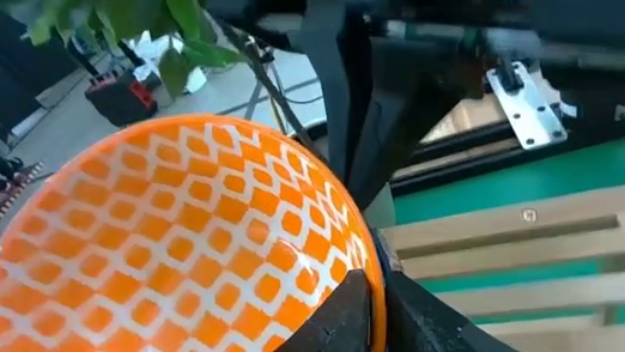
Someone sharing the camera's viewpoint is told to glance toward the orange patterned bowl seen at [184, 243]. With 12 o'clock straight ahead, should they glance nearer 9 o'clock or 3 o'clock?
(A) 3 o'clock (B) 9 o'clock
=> B
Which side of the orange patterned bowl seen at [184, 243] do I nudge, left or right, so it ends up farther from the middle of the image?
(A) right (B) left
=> A
